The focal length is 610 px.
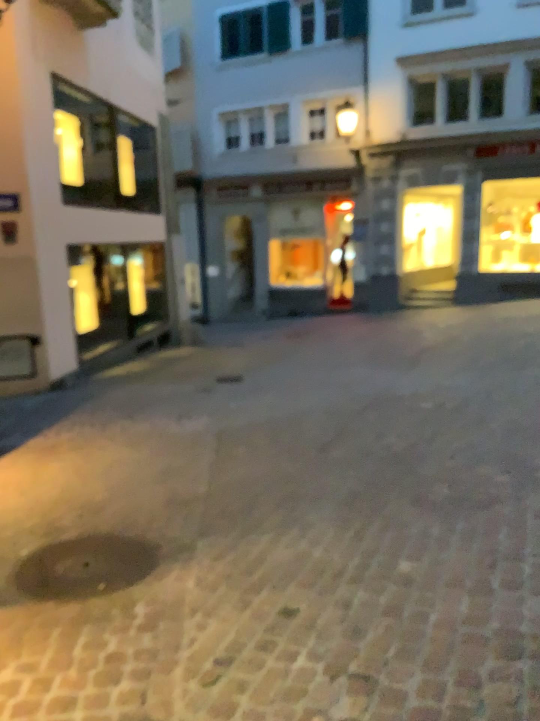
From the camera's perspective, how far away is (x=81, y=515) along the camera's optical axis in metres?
3.65

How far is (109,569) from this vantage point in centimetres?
296

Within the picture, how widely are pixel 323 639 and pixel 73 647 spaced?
95cm

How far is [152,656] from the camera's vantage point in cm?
224

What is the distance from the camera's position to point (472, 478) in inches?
142

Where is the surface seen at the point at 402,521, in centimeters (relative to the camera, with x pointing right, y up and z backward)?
(69, -87, -316)

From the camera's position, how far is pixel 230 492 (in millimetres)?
3904

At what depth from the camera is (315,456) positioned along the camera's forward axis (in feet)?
14.6

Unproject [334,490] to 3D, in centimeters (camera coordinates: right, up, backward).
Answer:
(40, -84, -373)

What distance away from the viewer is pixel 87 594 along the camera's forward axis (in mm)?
2730

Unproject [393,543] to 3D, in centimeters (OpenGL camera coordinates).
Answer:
(60, -91, -292)

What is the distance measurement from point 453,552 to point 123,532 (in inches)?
69.4

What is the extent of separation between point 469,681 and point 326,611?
25.1 inches

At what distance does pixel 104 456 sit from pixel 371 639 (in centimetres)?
313

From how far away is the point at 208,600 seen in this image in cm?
260

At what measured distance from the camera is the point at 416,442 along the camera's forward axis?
4.46 meters
